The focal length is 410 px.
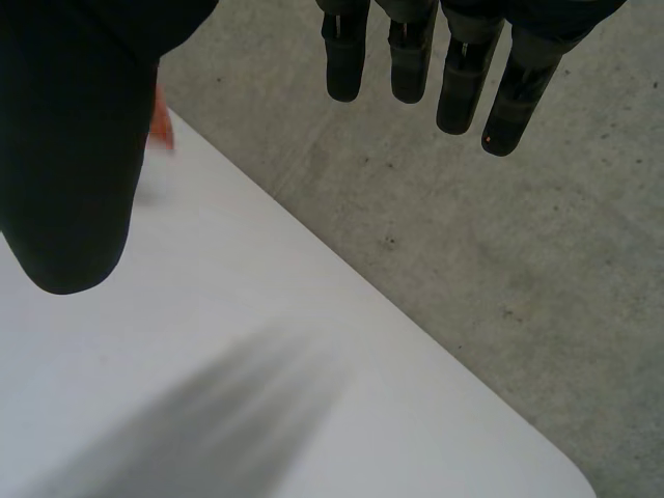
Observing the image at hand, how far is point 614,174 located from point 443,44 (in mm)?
291

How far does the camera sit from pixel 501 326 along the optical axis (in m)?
0.61

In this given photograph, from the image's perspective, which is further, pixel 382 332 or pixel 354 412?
pixel 382 332

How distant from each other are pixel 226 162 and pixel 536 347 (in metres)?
0.58

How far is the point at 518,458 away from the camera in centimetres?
49.9

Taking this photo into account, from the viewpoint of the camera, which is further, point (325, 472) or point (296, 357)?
point (296, 357)

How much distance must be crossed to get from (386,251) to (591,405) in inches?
14.43

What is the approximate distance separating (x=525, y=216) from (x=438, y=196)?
0.12 metres

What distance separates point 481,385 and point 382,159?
37.8 centimetres

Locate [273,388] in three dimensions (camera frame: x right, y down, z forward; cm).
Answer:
(-4.5, 11.8, 33.6)

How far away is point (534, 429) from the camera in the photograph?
60.6cm

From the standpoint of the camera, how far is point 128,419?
0.794 ft

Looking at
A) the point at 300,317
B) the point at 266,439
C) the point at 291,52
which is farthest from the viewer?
the point at 291,52

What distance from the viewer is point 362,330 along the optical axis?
1.700ft

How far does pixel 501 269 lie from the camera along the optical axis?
59.7cm

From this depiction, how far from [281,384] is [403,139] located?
1.387 ft

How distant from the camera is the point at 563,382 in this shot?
587mm

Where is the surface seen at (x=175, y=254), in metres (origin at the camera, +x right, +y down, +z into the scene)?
(-0.149, 0.009, 0.400)

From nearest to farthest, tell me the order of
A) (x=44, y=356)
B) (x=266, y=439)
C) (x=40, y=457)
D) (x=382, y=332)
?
(x=40, y=457)
(x=44, y=356)
(x=266, y=439)
(x=382, y=332)

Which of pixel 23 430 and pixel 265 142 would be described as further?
pixel 265 142

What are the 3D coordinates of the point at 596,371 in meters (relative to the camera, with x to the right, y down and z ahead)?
(0.377, 0.178, 0.570)

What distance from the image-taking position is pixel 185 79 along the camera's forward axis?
0.75 m

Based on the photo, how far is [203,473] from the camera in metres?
0.24
